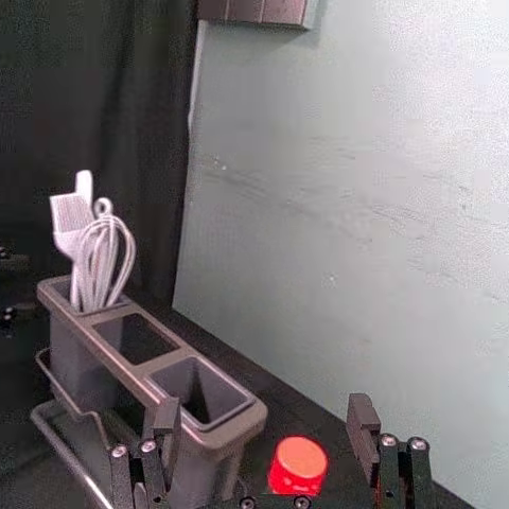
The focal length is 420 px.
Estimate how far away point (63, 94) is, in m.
0.83
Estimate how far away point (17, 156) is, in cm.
83.4
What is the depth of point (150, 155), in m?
0.97
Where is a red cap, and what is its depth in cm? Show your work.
Pixel: (298, 459)
Edges: (272, 461), (327, 472)
Apparent size = √((327 − 272)² + (472 − 461)²) = 56 px
Actual size ≈ 3.1 cm
Distance = focal length × actual size ÷ apparent size = 420 × 3.1 ÷ 56 = 23.2 cm
